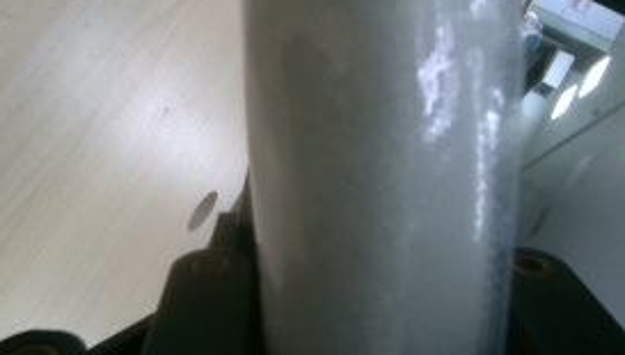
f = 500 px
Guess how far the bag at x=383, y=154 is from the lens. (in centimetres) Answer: about 6.0 centimetres
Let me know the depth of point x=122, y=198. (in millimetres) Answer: about 358 millimetres
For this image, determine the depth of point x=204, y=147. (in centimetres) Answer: about 44.5 centimetres
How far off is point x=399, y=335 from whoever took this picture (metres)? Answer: about 0.065 metres
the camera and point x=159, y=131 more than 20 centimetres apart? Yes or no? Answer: yes
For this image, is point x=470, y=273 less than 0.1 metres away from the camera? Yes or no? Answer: yes
